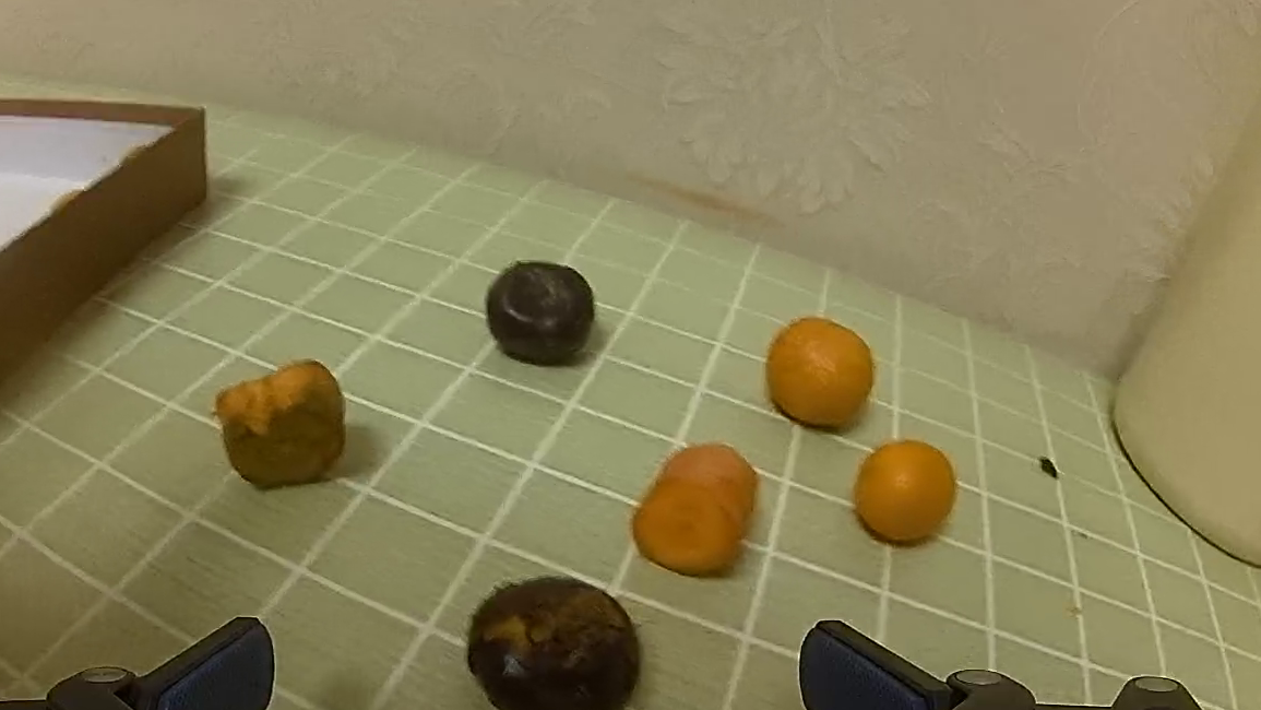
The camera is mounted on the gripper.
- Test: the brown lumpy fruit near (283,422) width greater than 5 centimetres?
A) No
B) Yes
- A
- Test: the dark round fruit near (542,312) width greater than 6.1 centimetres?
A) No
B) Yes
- A
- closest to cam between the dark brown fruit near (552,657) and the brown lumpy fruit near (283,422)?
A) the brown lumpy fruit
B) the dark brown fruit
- B
